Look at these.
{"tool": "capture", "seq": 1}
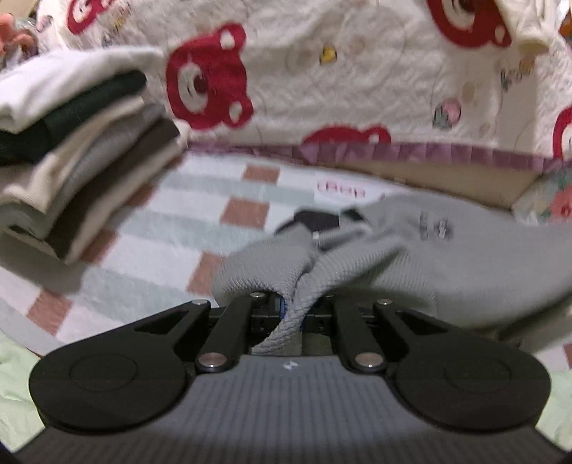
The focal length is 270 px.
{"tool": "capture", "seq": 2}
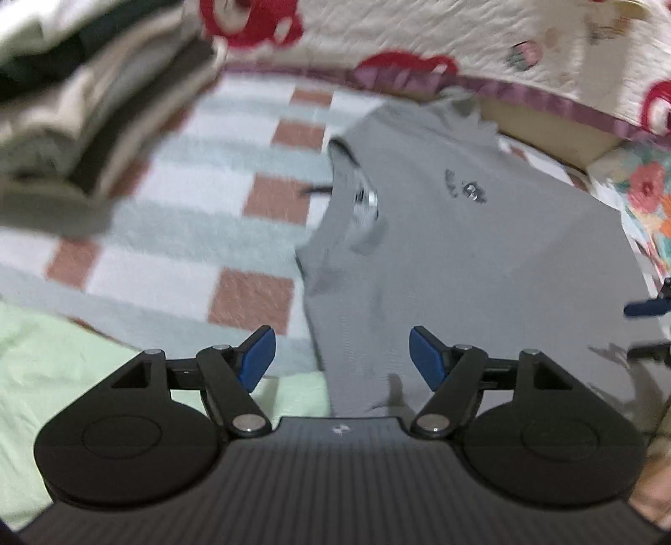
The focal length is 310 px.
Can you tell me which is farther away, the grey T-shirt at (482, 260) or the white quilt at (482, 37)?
white quilt

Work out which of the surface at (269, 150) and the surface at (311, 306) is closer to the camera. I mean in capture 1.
surface at (311, 306)

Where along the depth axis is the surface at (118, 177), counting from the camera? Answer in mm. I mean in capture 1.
352

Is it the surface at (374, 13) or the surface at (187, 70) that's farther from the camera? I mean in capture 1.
surface at (187, 70)

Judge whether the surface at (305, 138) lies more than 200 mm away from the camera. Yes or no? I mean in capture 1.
Yes.

